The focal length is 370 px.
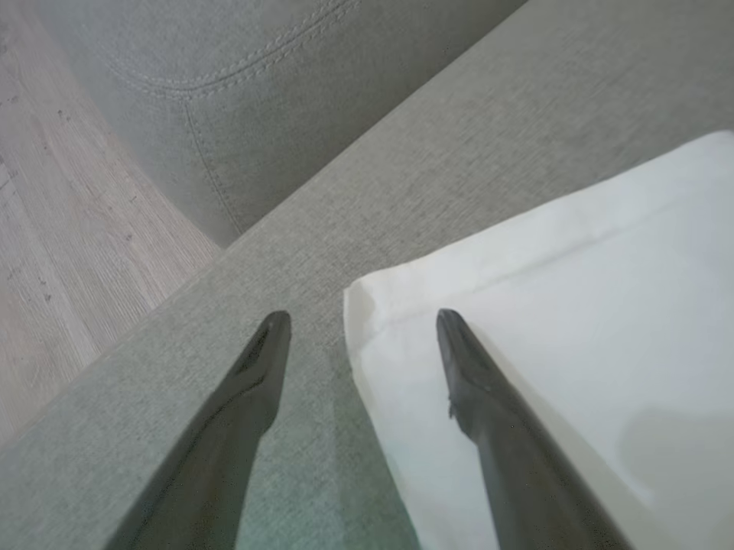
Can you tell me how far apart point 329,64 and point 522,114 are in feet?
0.477

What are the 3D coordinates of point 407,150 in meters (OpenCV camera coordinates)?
(0.017, -0.051, 0.155)

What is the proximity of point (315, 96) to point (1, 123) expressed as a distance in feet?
2.848

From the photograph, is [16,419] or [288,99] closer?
[288,99]

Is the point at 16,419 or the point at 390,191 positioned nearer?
the point at 390,191

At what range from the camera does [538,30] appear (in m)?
0.168

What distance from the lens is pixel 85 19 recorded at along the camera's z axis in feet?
0.828

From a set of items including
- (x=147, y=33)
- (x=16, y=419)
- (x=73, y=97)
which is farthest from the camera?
(x=73, y=97)

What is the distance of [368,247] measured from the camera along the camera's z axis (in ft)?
0.445

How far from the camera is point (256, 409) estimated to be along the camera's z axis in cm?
7.6

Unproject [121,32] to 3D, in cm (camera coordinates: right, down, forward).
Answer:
(-15.9, -15.8, 23.7)

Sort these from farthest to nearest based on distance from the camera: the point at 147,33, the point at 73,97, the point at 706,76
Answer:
the point at 73,97, the point at 147,33, the point at 706,76

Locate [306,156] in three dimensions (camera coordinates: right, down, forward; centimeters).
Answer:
(-4.3, -8.3, 26.4)

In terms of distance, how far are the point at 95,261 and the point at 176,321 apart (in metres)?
0.556

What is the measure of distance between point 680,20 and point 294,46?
191 millimetres

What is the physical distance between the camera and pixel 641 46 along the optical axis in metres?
0.146

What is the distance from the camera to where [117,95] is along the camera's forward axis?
0.250m

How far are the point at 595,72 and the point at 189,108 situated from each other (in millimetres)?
217

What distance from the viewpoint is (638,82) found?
140 mm

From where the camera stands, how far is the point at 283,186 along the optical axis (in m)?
0.270

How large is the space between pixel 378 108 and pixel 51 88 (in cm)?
83.0

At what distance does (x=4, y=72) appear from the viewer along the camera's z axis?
76.7 centimetres
